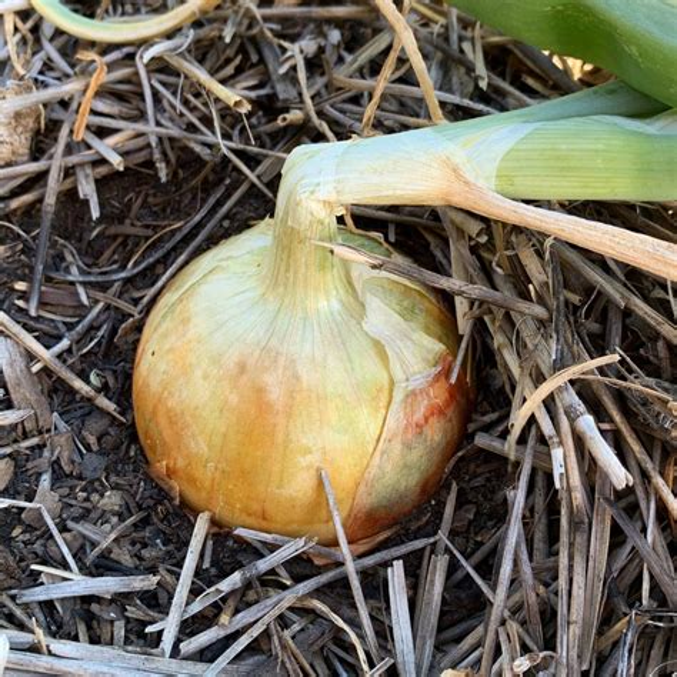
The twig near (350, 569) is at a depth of 42cm.
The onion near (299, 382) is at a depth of 42cm.
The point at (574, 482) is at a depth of 41cm.
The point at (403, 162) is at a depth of 41cm.
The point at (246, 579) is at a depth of 42cm.
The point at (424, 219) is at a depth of 49cm.
